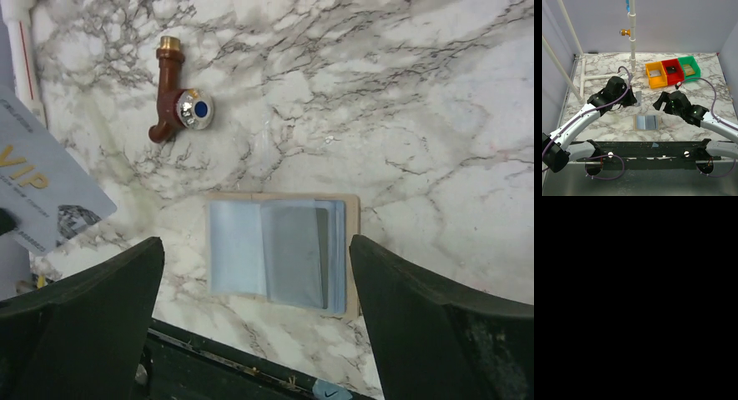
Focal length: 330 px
In the left-right direction, the thin grey card seen at (46, 187) is displaced from the claw by 113 millimeters left.
Measured along the approach axis, the fingertips are short of the thin grey card seen at (46, 187) by 38 millimeters.
